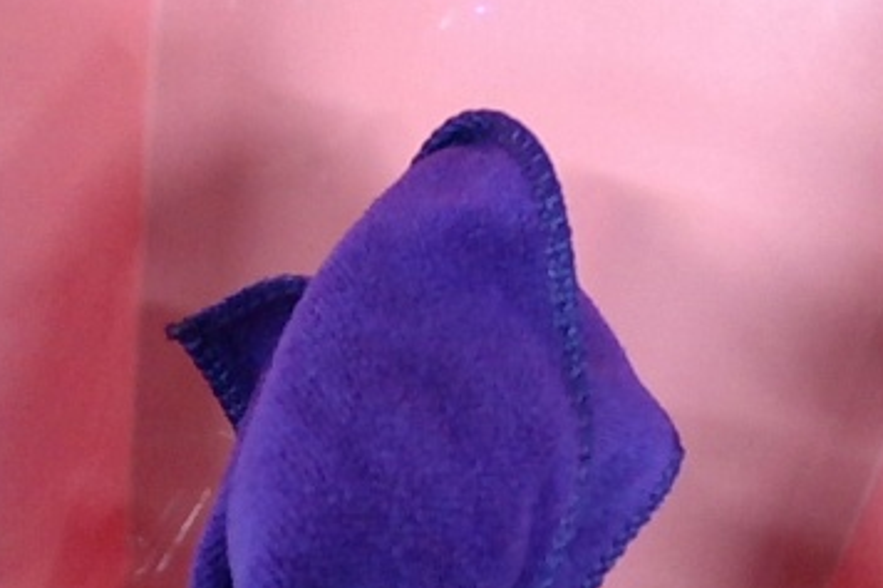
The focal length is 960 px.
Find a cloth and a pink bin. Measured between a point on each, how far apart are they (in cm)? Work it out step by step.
Cloth: pixel (455, 450), depth ≈ 14.3 cm
Pink bin: pixel (869, 65), depth ≈ 23.8 cm
Offset across the image ≈ 13.8 cm
Depth offset = 23.8 - 14.3 = 9.5 cm
Total distance = √(offset across the image² + depth offset²) = √(13.8² + 9.5²) = 16.8 cm
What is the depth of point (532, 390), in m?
0.154
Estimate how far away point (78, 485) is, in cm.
25.2
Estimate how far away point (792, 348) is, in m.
0.269
